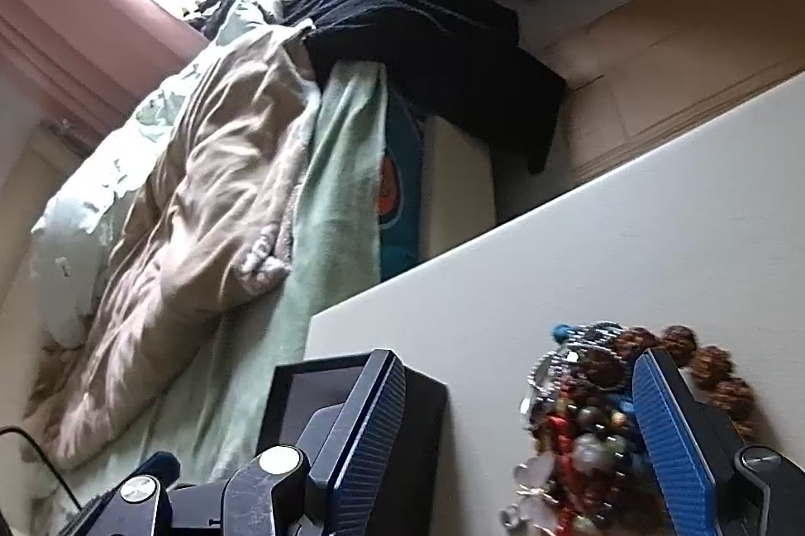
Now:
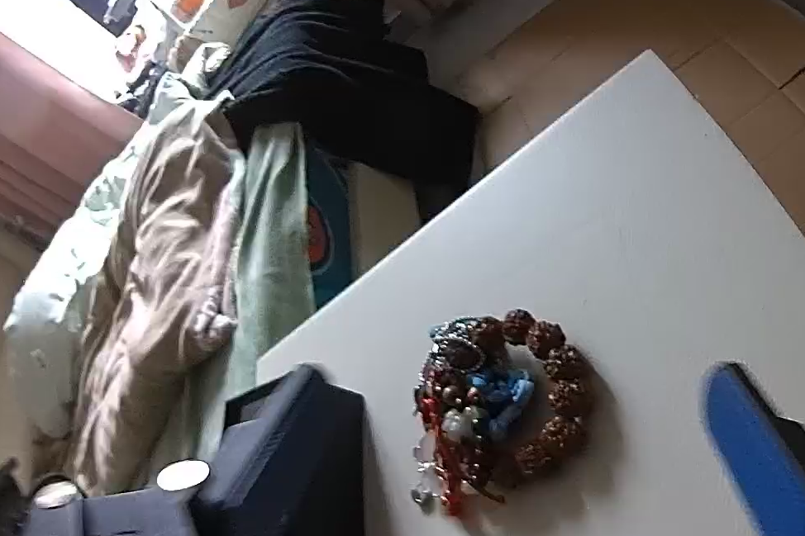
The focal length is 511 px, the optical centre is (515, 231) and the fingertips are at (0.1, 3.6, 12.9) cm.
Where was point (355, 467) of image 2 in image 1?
[429, 470]
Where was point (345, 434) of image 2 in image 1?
[424, 429]
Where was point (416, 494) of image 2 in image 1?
[506, 517]
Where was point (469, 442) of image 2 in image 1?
[605, 478]
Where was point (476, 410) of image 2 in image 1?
[622, 441]
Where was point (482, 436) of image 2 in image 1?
[623, 473]
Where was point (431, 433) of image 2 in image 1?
[551, 456]
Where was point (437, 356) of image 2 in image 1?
[571, 366]
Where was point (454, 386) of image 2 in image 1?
[595, 408]
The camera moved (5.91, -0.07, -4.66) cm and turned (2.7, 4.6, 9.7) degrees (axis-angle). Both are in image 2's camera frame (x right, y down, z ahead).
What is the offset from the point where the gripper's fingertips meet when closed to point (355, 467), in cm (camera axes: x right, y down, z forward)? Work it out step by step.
In image 1: (429, 470)
Lens distortion: too large to triangulate
Depth ≈ 29.0 cm
Right of the camera ≈ -10.2 cm
Down from the camera ≈ 15.1 cm
Offset = (right, down, depth) − fingertips = (-10.2, 15.1, 29.0) − (0.1, 3.6, 12.9) = (-10.3, 11.5, 16.1) cm
Would the fingertips close on that exact spot? no
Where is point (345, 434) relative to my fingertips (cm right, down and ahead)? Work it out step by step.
In image 1: (424, 429)
Lens distortion: too large to triangulate
Depth ≈ 29.9 cm
Right of the camera ≈ -11.0 cm
Down from the camera ≈ 13.1 cm
Offset = (right, down, depth) − fingertips = (-11.0, 13.1, 29.9) − (0.1, 3.6, 12.9) = (-11.1, 9.5, 17.0) cm
Would the fingertips close on that exact spot? no
